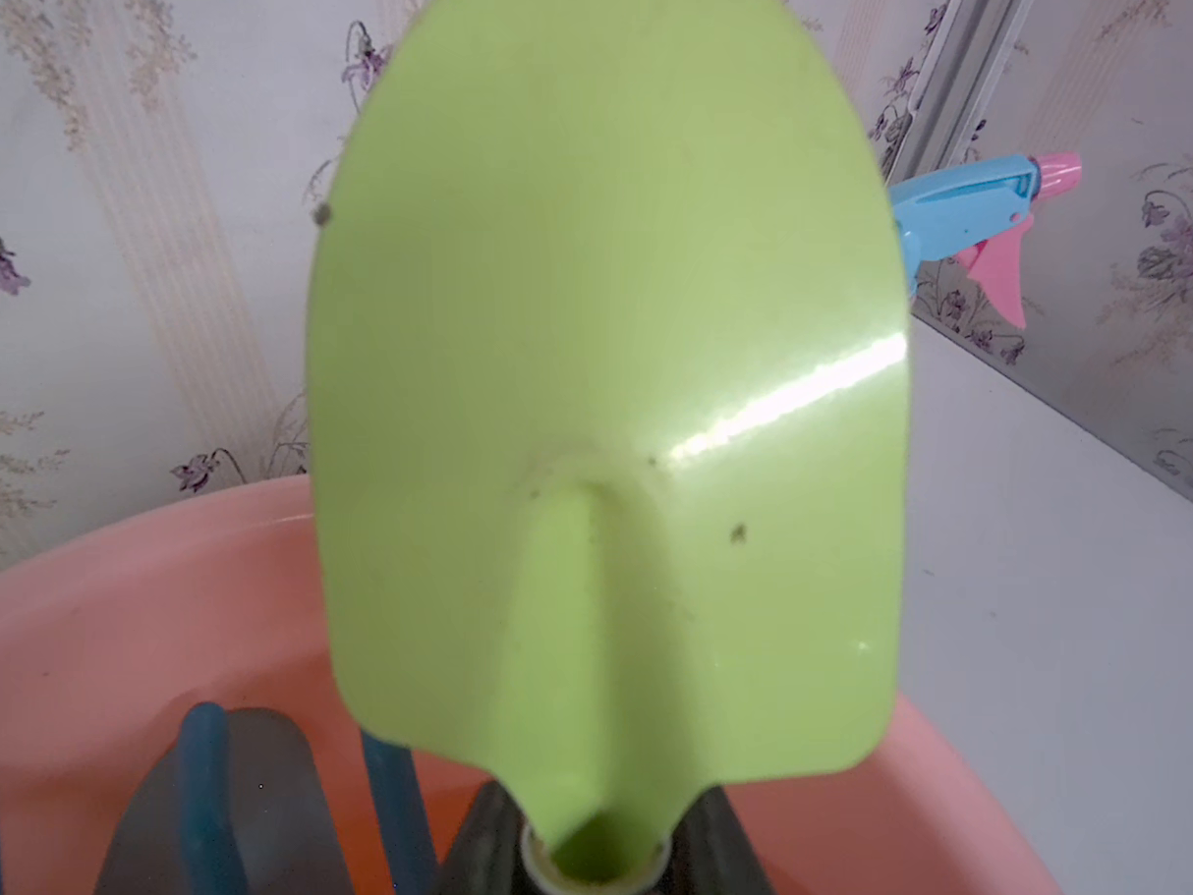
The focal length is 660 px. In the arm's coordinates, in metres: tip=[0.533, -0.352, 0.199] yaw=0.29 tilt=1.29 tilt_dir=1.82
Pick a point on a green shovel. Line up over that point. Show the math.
Green shovel: pixel (610, 317)
Where the gripper would land: (609, 810)
Offset right in the image ≈ -0.007 m
Offset up in the image ≈ 0.024 m
Image right, in the arm's axes = (cos(yaw), sin(yaw)) = (cos(0.29), sin(0.29)) = (0.958, 0.286)
Image up, in the arm's axes = (-sin(yaw), cos(yaw)) = (-0.286, 0.958)
Move = offset right × image right + offset up × image up = -0.007 × (0.958, 0.286) + 0.024 × (-0.286, 0.958) = (-0.014, 0.021) m
New position = tip + move = (0.533, -0.352) + (-0.014, 0.021) = (0.519, -0.331) m
Distance to move = √((-0.014)² + 0.021²) = 0.025 m
Already lined up (within 0.02 m)? 0.025 ≥ 0.02, so no
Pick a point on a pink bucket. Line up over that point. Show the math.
Pink bucket: pixel (40, 682)
Where the gripper would land: (609, 810)
Offset right in the image ≈ -0.099 m
Offset up in the image ≈ 0.023 m
Image right, in the arm's axes = (cos(yaw), sin(yaw)) = (cos(0.29), sin(0.29)) = (0.958, 0.286)
Image up, in the arm's axes = (-sin(yaw), cos(yaw)) = (-0.286, 0.958)
Move = offset right × image right + offset up × image up = -0.099 × (0.958, 0.286) + 0.023 × (-0.286, 0.958) = (-0.101, -0.006) m
New position = tip + move = (0.533, -0.352) + (-0.101, -0.006) = (0.432, -0.358) m
Distance to move = √((-0.101)² + (-0.006)²) = 0.101 m
Already lined up (within 0.02 m)? 0.101 ≥ 0.02, so no
